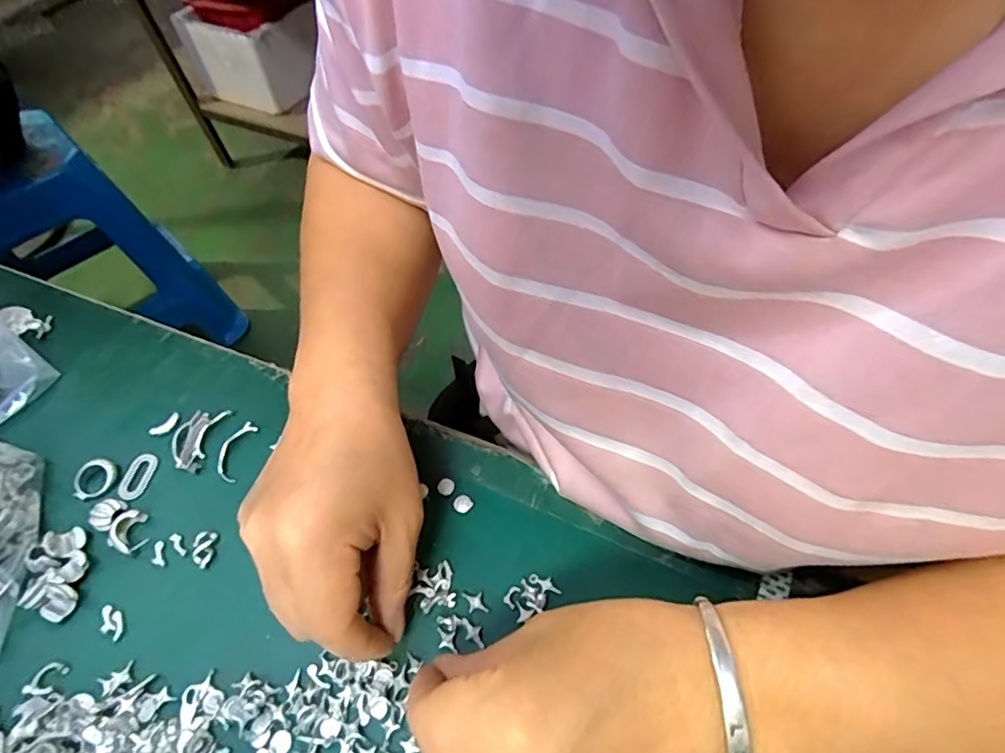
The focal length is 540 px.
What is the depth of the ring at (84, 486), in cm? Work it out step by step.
Edges: (73, 479), (116, 479)
Real size ≈ 2.4 cm
Size in pixels = 116 - 73 = 43 px
Distance = focal length × real size / size in pixels = 540 × 2.4 / 43 = 30.1 cm
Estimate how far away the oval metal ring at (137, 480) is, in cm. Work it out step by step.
Edges: (150, 453), (125, 501)
Real size ≈ 3.1 cm
Size in pixels = √((150 - 125)² + (501 - 453)²) = 54 px
Distance = focal length × real size / size in pixels = 540 × 3.1 / 54 = 31.0 cm
